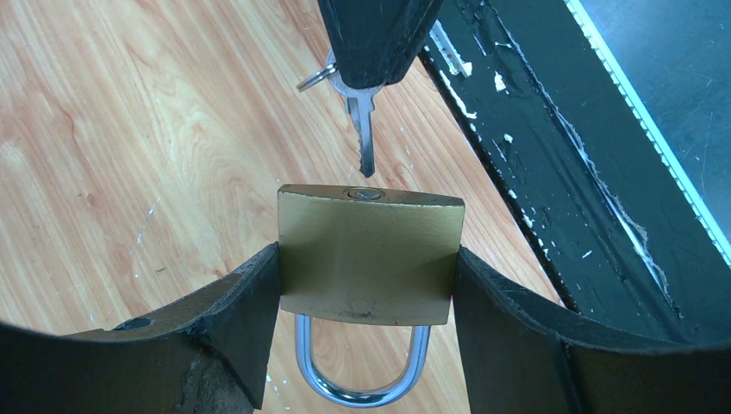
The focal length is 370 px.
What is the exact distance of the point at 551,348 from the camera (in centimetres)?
6.7

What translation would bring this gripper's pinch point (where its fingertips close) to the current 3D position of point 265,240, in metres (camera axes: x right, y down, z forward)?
(-0.075, 0.004, 0.118)

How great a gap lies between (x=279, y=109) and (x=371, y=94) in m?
0.181

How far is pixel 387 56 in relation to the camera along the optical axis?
0.100 metres

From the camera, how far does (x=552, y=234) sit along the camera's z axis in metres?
0.278

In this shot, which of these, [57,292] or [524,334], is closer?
[524,334]

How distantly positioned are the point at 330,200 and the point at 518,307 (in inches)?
2.66

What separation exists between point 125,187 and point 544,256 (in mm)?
311

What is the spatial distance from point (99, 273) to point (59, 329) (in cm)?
4.5

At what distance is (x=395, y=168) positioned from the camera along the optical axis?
27.7 cm

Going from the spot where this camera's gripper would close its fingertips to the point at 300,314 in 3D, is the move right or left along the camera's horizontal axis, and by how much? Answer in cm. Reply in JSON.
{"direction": "left", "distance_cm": 2.6}

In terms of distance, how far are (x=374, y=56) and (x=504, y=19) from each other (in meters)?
0.239

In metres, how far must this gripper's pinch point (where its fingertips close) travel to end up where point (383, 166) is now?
0.137

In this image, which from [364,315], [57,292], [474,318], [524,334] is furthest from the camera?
[57,292]

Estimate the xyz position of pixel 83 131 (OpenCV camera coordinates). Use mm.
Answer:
(-210, -57, 268)

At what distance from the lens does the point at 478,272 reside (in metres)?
0.114

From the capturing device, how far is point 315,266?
0.445 ft

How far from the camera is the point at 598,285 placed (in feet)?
0.906

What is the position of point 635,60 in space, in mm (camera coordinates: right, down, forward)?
(208, -118, 291)

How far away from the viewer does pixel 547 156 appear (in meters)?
0.282

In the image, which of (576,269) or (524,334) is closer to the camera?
(524,334)

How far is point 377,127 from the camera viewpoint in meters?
0.279

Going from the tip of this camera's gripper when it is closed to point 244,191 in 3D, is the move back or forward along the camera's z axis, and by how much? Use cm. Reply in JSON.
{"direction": "forward", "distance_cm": 12.1}

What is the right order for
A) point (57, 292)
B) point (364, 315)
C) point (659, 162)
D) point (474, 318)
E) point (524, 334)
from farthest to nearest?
point (659, 162) > point (57, 292) > point (364, 315) > point (474, 318) > point (524, 334)

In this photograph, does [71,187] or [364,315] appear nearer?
[364,315]

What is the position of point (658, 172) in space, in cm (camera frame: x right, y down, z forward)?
(21.9, -2.9, 28.2)

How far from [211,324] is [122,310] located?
0.774ft
